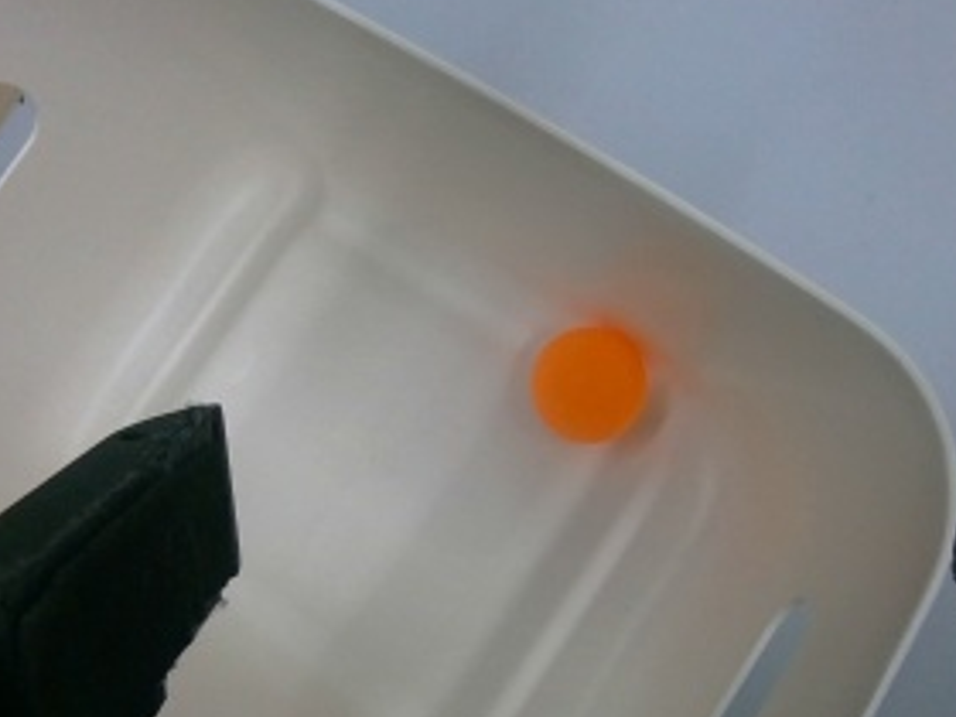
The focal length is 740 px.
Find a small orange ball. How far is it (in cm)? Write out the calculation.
Pixel: (592, 384)
Endpoints: (590, 326), (590, 442)
Size in the image = 442 - 326 = 116 px
True size: about 4.0 cm
Distance = focal length * true size / size in the image = 740 * 4.0 / 116 = 25.5 cm
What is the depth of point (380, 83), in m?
0.17
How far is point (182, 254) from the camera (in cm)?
29.4
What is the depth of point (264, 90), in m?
0.24
